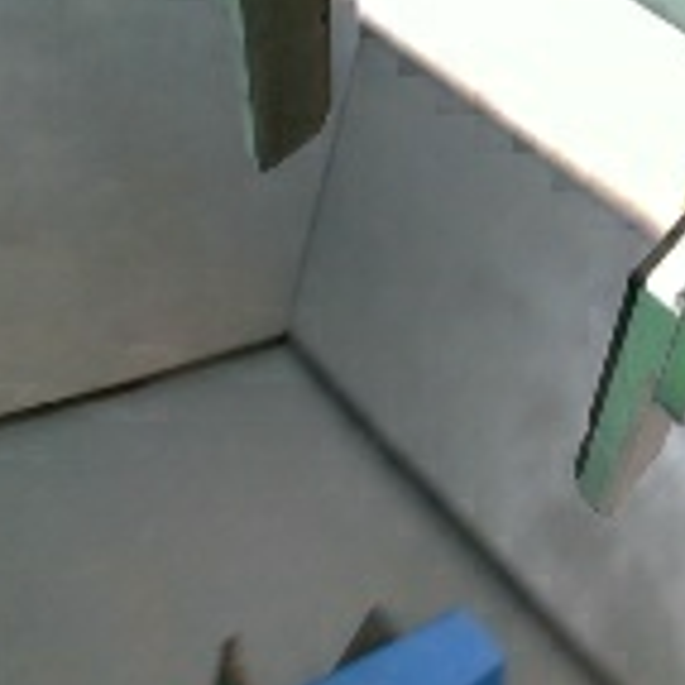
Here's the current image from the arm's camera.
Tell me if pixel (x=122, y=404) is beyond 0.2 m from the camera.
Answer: yes
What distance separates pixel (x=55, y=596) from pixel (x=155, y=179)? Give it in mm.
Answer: From pixel (x=55, y=596) to pixel (x=155, y=179) it is 225 mm.
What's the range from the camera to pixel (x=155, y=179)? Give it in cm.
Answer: The distance from the camera to pixel (x=155, y=179) is 50.6 cm.
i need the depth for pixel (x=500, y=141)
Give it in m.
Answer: Pixel (x=500, y=141) lies at roughly 0.569 m from the camera.
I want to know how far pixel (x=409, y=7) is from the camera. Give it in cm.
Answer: Measured from the camera, pixel (x=409, y=7) is 71.0 cm away.
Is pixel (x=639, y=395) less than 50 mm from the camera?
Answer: no
